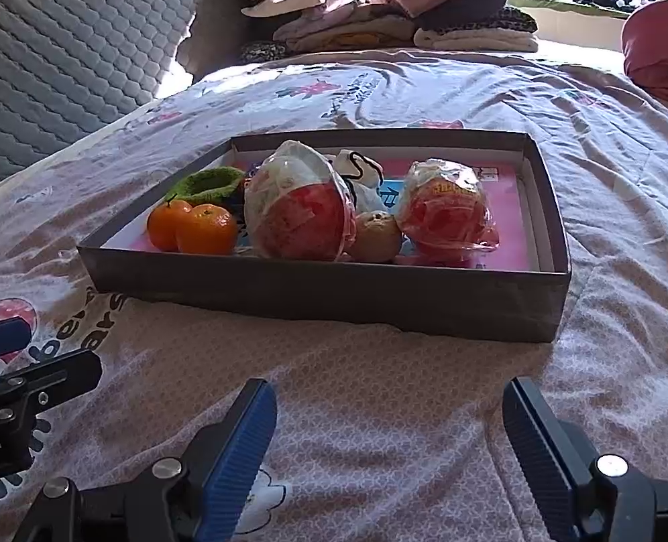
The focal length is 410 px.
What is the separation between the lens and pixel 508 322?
170 mm

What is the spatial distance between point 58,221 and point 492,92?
596 mm

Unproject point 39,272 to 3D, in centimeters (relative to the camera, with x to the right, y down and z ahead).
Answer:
(-27.2, 0.0, 30.6)

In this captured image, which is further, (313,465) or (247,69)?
(247,69)

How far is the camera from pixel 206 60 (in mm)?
1157

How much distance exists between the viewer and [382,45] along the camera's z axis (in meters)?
1.170

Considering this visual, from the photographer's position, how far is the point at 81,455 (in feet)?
0.504

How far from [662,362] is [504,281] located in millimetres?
92

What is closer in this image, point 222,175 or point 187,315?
point 187,315

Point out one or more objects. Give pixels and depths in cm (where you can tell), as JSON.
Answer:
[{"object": "green fuzzy ring", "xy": [208, 183]}, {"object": "shallow grey box", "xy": [330, 293], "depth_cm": 19.3}]

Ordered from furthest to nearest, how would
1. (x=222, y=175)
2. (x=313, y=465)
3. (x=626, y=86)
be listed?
1. (x=626, y=86)
2. (x=222, y=175)
3. (x=313, y=465)

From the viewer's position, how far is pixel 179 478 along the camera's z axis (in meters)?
0.073

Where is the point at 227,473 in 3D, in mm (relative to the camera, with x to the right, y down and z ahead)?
(-25, 43, 80)

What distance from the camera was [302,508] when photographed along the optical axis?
0.409 feet

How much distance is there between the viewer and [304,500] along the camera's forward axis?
0.126 meters

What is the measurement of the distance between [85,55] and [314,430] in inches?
40.47

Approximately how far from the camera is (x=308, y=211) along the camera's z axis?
0.184 metres

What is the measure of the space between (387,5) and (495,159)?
1128mm
